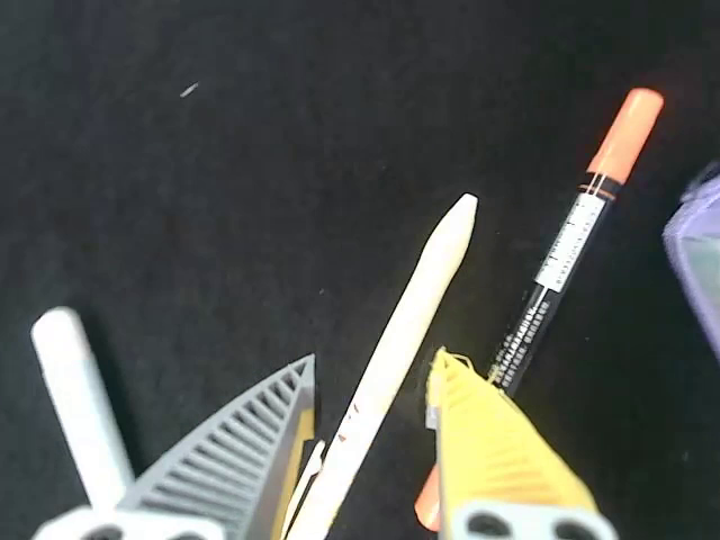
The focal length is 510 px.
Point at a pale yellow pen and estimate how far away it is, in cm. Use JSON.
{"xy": [416, 305], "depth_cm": 14.5}
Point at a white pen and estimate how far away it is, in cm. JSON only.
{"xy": [73, 399], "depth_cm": 14.9}
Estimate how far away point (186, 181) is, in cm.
14.6
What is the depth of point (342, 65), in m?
0.141
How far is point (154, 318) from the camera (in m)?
0.153
